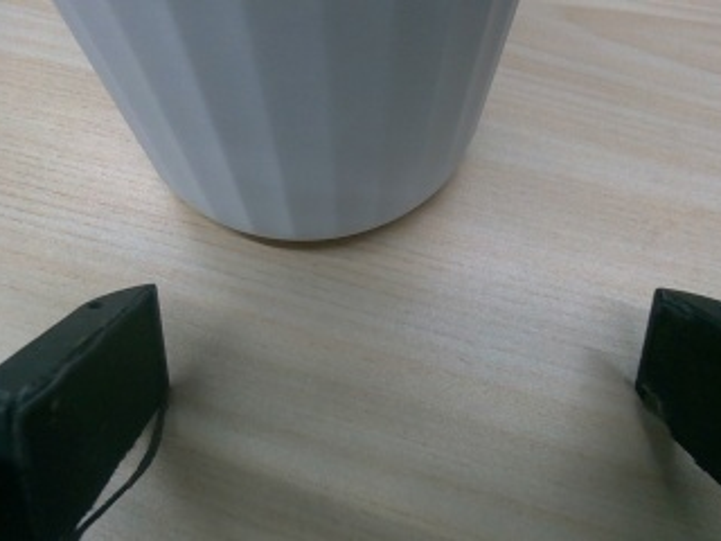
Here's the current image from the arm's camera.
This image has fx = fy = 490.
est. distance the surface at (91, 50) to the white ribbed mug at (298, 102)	1.4 inches
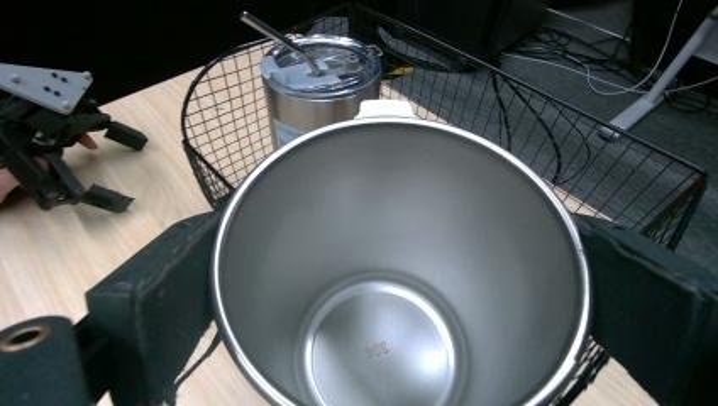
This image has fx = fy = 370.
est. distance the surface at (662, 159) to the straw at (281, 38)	67.6 inches
